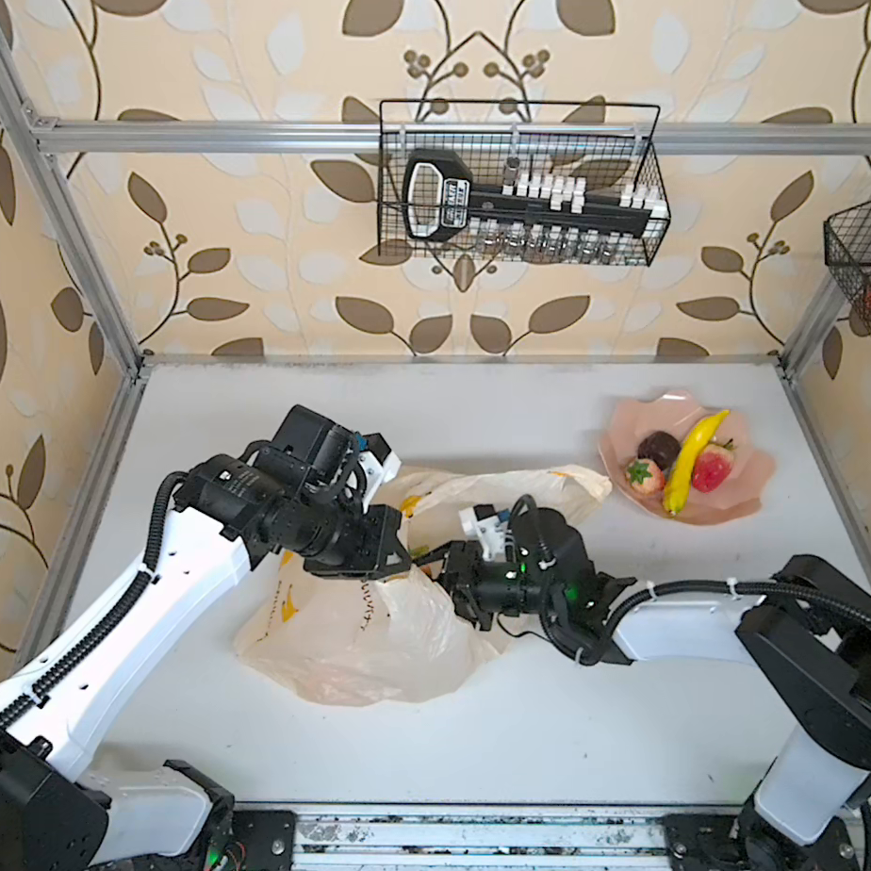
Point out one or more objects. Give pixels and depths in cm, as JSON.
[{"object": "pink wavy fruit plate", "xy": [625, 423], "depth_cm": 109.4}]
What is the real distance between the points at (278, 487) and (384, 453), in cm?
19.9
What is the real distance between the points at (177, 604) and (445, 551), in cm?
37.9
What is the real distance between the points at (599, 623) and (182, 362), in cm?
87.4
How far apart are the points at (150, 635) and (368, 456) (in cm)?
29.6
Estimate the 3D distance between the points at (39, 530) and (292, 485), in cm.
62.3
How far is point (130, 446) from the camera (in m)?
1.124
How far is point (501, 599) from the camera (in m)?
0.769
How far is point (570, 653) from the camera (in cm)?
69.7
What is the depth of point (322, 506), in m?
0.633
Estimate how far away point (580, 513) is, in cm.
88.3
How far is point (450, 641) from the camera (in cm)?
71.6
